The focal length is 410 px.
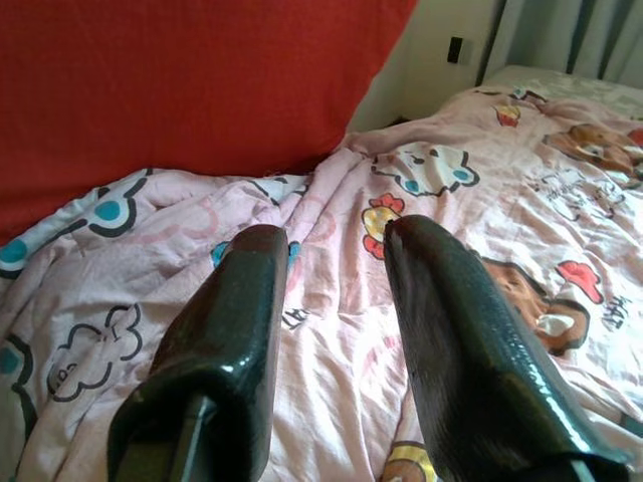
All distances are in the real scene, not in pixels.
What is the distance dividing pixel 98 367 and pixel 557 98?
1.10 metres

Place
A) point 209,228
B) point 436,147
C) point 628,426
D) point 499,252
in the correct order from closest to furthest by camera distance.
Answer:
point 628,426, point 209,228, point 499,252, point 436,147

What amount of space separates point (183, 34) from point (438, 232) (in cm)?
38.8

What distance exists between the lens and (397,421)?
1.129ft

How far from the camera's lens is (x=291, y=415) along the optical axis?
33.0 centimetres

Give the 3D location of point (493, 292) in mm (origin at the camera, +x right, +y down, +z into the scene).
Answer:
(30, 9, 67)

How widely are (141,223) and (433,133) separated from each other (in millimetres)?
591

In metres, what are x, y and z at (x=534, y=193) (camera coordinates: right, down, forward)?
(0.374, -0.076, 0.685)

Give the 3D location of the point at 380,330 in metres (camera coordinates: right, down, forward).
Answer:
(0.063, 0.094, 0.404)

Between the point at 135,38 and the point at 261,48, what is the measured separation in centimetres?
15.1

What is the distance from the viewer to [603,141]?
0.83 meters

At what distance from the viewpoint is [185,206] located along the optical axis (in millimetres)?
502

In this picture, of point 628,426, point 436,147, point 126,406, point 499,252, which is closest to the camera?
point 126,406

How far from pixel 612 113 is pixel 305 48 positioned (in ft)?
2.63

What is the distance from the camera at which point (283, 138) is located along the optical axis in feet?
2.11

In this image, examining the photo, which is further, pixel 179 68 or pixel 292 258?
pixel 292 258

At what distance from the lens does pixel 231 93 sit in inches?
19.31

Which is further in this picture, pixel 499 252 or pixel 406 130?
pixel 406 130

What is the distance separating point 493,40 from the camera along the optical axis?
1.24 m

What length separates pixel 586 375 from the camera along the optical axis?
40.5 centimetres

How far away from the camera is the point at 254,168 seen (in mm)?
656

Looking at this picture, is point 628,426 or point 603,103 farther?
point 603,103

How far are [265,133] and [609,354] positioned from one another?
52.0 centimetres
